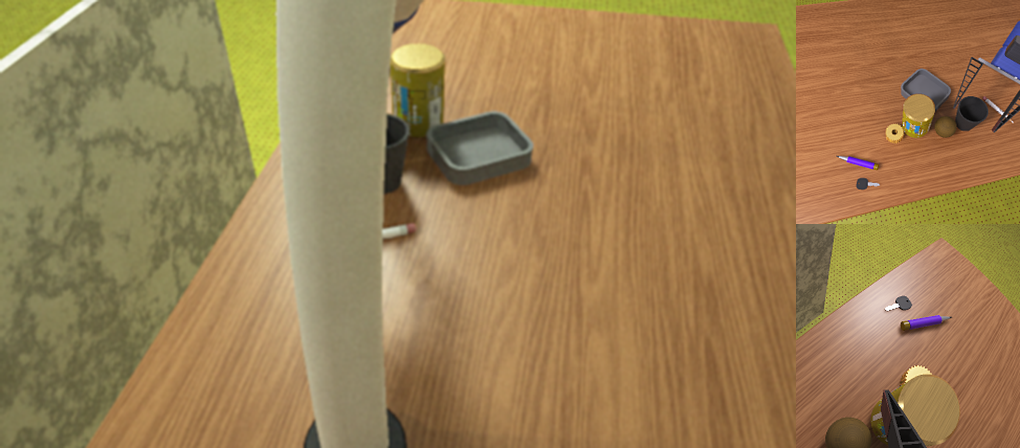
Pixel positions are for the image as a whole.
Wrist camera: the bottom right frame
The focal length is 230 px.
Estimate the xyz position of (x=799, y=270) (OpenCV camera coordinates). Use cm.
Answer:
(-38.6, -25.4, 78.0)

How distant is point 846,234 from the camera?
64.20 inches

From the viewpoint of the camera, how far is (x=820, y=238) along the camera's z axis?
0.74m

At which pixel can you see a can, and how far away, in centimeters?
(924, 409), 22.3 centimeters

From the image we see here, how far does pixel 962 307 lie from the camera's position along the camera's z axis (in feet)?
1.55

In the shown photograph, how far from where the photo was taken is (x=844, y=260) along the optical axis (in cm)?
150.2

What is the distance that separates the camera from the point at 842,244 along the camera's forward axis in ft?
5.14

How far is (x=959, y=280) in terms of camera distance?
51.1cm

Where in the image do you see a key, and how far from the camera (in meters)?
(901, 304), 0.408 meters

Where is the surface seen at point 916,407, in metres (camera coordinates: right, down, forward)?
(0.010, 0.068, 0.221)

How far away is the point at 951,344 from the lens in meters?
0.42

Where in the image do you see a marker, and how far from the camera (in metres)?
(923, 321), 0.395 metres

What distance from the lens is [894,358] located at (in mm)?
360

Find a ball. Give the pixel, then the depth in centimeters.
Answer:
(848, 440), 23.0 centimeters
